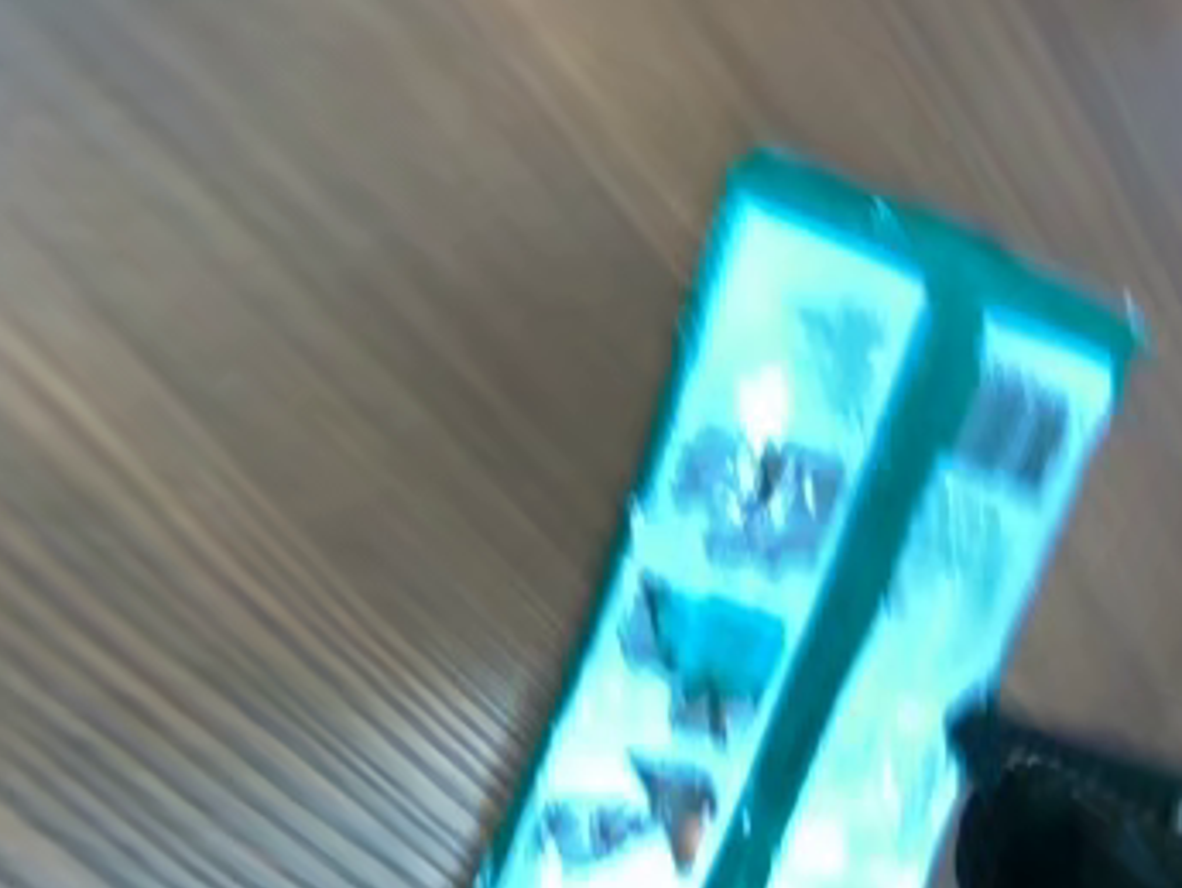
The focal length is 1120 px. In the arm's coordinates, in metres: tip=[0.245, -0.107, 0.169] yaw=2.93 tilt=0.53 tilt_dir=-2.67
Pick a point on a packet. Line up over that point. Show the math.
Packet: at (899, 365)
Spot straight below the gripper: (124, 474)
Error right in the image: about 0.213 m
Error up in the image: about 0.024 m
Image right, in the arm's axes = (cos(yaw), sin(yaw)) = (cos(2.93), sin(2.93)) = (-0.978, 0.210)
Image up, in the arm's axes = (-sin(yaw), cos(yaw)) = (-0.210, -0.978)
Move = error right * image right + error up * image up = 0.213 * (-0.978, 0.210) + 0.024 * (-0.210, -0.978) = (-0.213, 0.021) m
Target = tip + move = (0.245, -0.107) + (-0.213, 0.021) = (0.032, -0.086) m
Length of the move = sqrt((-0.213)^2 + 0.021^2) = 0.214 m
Lined up before the move (within 0.02 m)? 0.214 >= 0.02, so no
